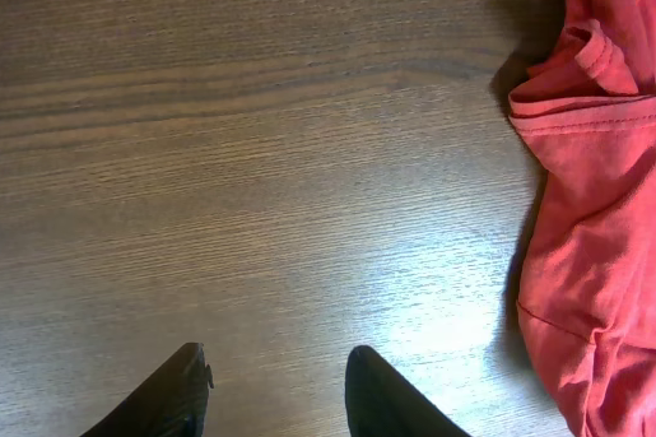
Lining the jaws up with the red cloth @ (600,101) requires a translation of 17 cm right and 4 cm up.
Depth-wise, along the approach, the red cloth @ (600,101) lies in front of the fingers by 15 cm.
